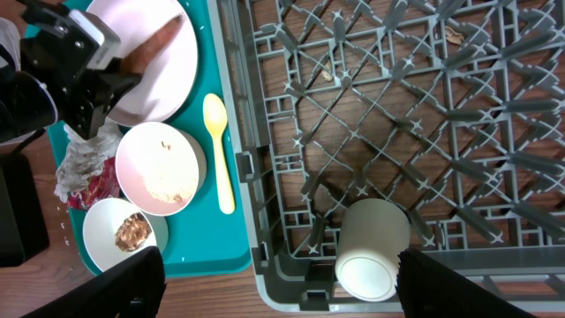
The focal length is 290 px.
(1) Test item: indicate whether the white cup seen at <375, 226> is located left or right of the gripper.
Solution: right
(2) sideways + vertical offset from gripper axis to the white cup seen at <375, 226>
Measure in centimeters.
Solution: 9.0 centimeters right, then 10.2 centimeters down
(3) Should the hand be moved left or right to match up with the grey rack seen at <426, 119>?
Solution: right
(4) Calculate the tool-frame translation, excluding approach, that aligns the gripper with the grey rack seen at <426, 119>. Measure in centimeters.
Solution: 16.1 centimeters right, then 2.1 centimeters down
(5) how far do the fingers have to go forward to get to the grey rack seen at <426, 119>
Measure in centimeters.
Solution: 23.4 centimeters
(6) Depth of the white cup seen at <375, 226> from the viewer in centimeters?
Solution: 27.3 centimeters
